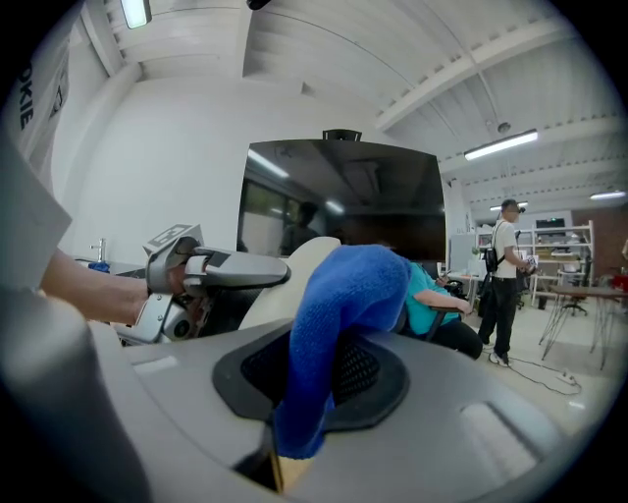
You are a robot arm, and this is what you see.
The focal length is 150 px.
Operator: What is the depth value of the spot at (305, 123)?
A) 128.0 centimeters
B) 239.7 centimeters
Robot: A)
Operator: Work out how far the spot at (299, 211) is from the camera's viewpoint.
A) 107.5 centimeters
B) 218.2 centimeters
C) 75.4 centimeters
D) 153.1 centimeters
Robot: C)
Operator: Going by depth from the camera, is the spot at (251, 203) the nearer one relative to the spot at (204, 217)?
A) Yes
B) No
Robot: A)
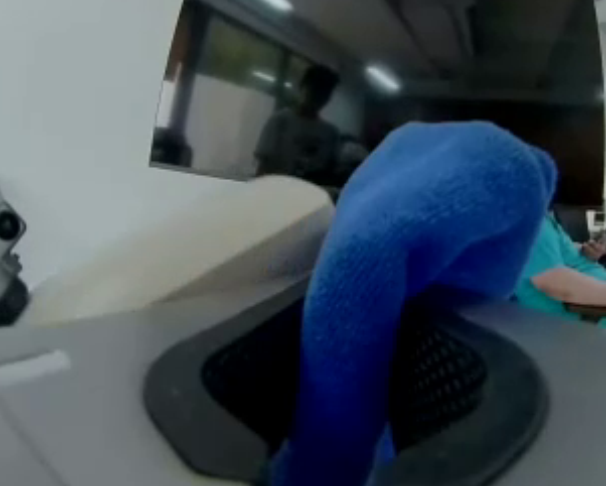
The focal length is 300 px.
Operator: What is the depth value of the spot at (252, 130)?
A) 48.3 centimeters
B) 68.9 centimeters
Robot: B)
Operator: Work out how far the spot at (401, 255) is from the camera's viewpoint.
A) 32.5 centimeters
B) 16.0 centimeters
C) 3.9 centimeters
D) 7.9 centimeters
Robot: D)
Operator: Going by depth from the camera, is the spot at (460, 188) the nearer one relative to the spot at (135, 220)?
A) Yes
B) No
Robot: A)
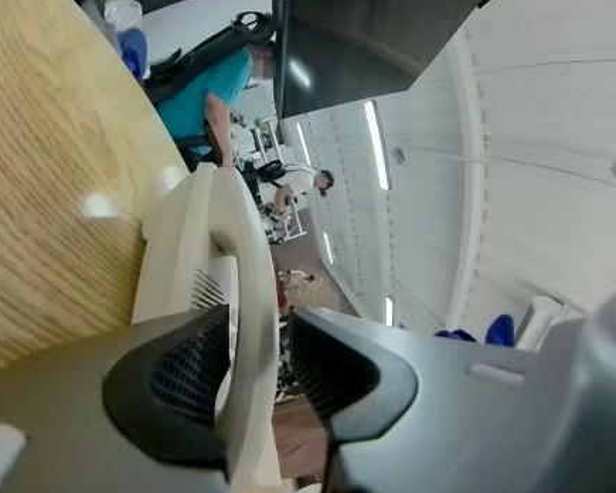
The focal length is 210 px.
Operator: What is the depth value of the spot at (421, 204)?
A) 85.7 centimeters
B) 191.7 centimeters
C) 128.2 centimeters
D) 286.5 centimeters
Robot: D)
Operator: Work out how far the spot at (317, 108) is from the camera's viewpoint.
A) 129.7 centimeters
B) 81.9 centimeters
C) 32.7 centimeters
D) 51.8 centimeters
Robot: B)
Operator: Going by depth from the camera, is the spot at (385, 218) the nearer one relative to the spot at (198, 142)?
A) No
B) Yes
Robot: A)
